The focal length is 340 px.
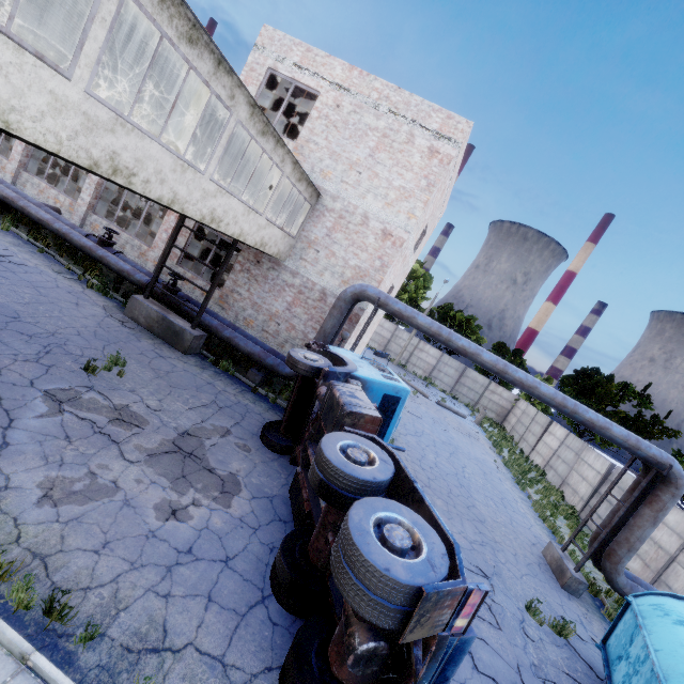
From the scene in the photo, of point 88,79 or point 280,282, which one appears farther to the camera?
point 280,282

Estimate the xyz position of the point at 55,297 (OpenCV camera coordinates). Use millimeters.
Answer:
(-9197, -1421, 10961)

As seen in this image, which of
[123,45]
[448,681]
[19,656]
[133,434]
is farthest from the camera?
[123,45]

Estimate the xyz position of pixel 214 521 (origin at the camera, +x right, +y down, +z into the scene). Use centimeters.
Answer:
(-237, 332, 635)

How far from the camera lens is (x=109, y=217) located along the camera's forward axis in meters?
21.6

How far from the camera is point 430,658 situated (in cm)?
322

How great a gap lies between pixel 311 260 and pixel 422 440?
10.6 m

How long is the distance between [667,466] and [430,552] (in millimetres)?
10992

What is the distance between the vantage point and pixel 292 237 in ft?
47.3

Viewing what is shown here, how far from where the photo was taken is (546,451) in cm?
2652

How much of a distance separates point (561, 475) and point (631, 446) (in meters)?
15.4

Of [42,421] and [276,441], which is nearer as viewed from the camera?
[42,421]

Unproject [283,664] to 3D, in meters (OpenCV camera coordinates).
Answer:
(-0.78, 4.29, 4.55)

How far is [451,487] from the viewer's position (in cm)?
1385

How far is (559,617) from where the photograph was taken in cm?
943

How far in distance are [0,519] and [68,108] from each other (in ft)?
19.0

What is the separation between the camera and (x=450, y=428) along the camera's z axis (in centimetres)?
2359

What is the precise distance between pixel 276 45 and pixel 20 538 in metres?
17.7

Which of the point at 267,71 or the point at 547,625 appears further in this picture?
the point at 267,71

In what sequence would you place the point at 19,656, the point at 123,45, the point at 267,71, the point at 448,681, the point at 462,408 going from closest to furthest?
1. the point at 19,656
2. the point at 448,681
3. the point at 123,45
4. the point at 267,71
5. the point at 462,408

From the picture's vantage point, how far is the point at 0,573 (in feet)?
12.3

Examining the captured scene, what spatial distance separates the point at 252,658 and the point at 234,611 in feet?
2.12

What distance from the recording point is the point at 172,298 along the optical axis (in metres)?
13.3
